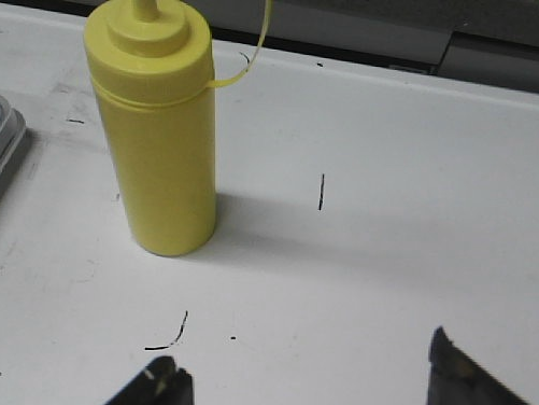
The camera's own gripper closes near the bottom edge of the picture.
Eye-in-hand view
Prompt: is it lined up with the bottle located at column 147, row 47 within 4.7 centimeters or not
Response: Nope.

Prompt: Given the gripper's current pointing direction, how far ahead of the fingertips is the bottle? Reply in plain English.
Response: 16.3 centimeters or so.

